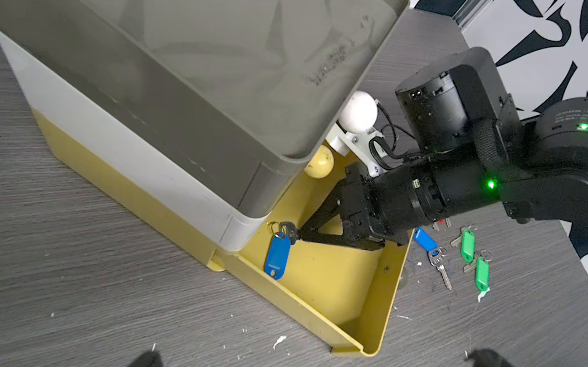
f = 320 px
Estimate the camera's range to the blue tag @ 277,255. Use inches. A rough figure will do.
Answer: 14in
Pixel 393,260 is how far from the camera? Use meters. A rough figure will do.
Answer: 0.37m
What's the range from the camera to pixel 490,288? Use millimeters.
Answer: 456mm
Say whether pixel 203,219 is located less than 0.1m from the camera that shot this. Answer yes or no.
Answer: no
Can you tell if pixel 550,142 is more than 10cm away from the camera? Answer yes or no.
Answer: yes
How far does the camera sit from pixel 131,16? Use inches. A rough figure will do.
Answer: 6in
